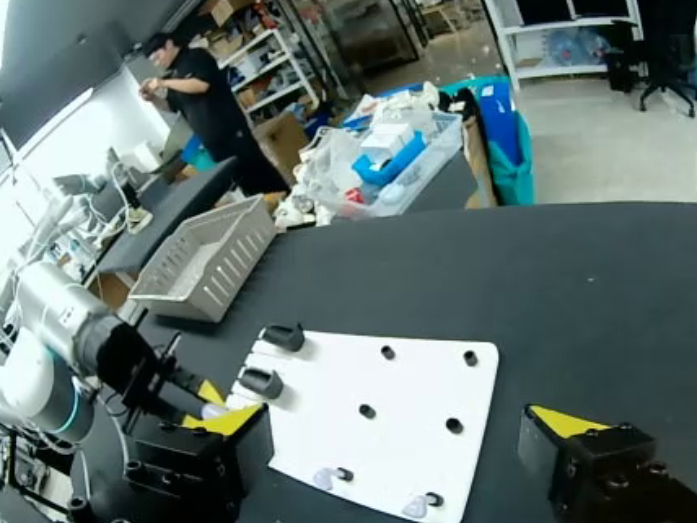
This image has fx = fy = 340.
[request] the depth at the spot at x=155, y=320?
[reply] About 698 millimeters.
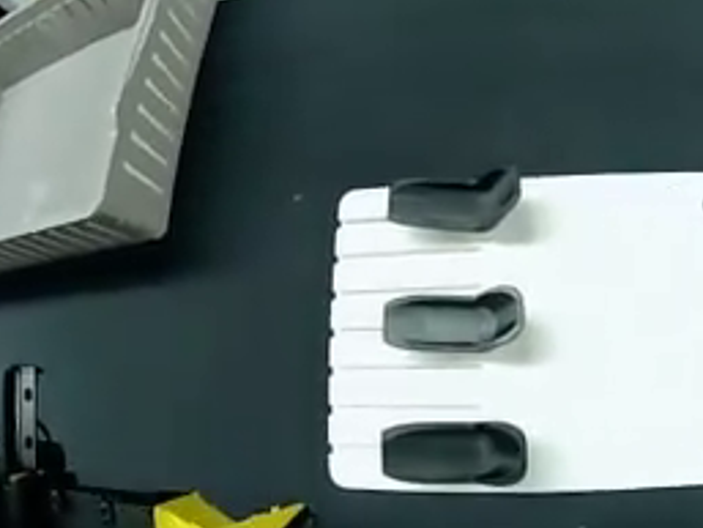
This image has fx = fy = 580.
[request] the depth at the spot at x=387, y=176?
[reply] About 331 millimeters.
